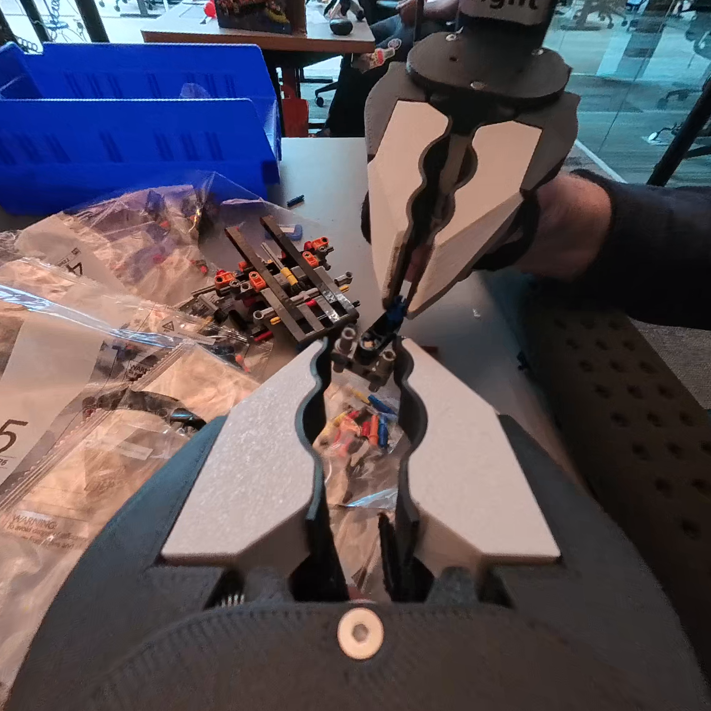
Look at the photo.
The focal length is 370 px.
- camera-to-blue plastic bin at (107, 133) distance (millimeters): 351
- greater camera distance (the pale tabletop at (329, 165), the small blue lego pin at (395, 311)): pale tabletop
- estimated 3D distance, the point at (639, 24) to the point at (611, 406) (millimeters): 4936
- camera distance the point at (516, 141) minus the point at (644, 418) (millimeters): -66
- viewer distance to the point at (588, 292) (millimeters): 288
